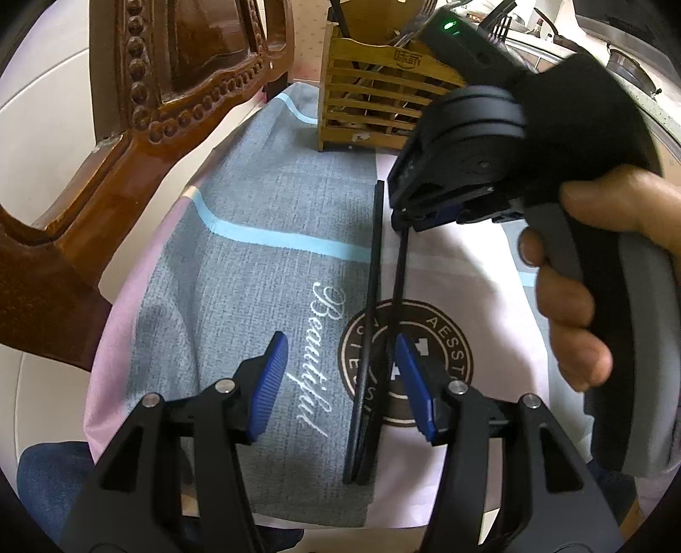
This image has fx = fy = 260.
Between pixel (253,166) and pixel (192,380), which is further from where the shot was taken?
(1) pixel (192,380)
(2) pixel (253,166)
2
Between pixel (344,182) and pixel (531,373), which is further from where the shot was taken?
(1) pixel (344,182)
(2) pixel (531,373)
1
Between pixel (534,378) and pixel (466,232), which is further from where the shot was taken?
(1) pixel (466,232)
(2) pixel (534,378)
1
